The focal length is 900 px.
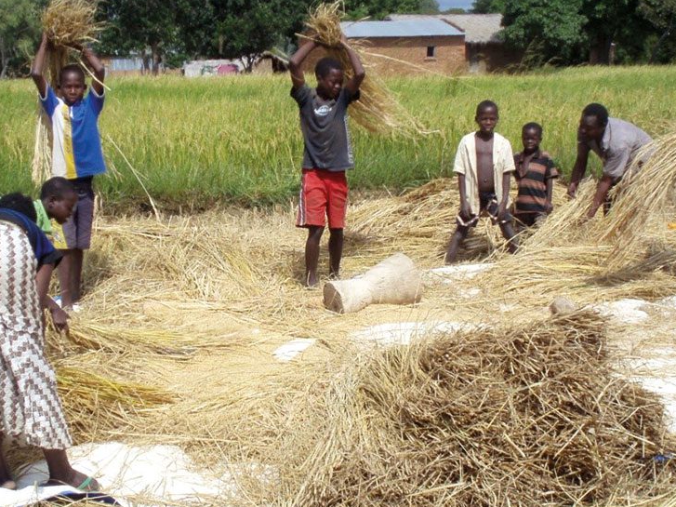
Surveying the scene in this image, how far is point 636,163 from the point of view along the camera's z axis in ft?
20.5

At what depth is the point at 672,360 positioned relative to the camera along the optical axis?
4.63m

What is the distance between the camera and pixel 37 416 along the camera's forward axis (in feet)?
11.0

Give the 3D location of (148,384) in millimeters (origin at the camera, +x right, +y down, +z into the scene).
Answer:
(-932, 643, 4411)

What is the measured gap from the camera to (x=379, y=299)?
5846mm

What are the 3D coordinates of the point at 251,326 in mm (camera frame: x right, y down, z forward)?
(-539, 456, 5601)

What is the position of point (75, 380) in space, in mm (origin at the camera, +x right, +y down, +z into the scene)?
(-1196, 581, 4085)

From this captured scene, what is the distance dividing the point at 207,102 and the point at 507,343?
11002 mm

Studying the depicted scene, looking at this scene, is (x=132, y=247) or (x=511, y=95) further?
(x=511, y=95)

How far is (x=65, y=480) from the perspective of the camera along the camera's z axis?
347cm

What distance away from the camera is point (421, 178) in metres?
9.07

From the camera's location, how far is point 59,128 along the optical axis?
18.7ft

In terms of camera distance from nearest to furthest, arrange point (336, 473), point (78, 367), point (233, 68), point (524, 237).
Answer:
point (336, 473) → point (78, 367) → point (524, 237) → point (233, 68)

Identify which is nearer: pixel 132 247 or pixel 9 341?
pixel 9 341

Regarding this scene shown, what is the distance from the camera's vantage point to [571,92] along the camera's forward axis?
14534mm

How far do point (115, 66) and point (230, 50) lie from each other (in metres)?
5.45

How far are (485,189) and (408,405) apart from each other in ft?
12.2

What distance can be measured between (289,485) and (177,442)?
0.72 meters

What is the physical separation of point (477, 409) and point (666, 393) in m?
1.21

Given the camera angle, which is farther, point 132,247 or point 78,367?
point 132,247

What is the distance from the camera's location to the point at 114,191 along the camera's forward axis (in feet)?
26.3

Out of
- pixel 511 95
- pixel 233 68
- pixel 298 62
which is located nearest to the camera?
pixel 298 62

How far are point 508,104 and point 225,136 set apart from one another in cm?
474
